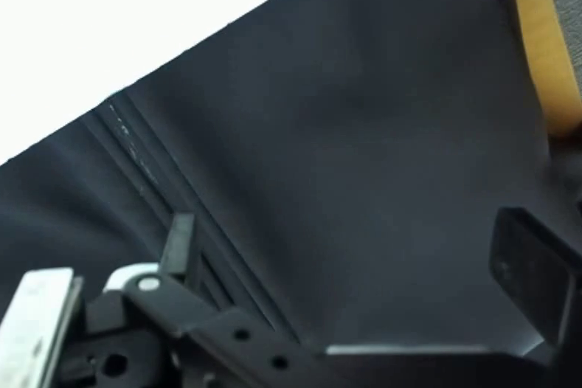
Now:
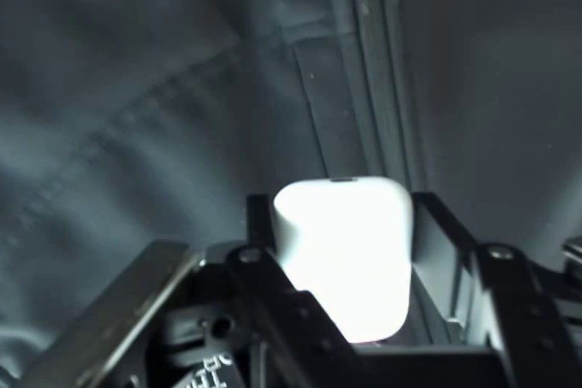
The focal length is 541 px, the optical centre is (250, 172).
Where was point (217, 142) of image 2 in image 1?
out of view
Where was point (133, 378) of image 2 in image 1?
on the gripper
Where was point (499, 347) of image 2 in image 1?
on the gripper
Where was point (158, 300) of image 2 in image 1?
on the gripper
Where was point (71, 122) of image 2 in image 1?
out of view
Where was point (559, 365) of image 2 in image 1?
on the gripper
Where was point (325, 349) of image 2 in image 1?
on the gripper
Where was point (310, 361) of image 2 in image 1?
on the gripper
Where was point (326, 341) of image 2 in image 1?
on the gripper
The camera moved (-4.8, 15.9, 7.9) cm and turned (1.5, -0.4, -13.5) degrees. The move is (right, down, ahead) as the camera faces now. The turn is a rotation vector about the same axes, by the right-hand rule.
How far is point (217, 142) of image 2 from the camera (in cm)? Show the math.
In image 1: out of view, so can't triangulate
Depth by eye ≈ 20.5 cm
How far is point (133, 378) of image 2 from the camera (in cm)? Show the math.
In image 1: it moves with the camera, so can't triangulate
Depth by eye ≈ 9.5 cm
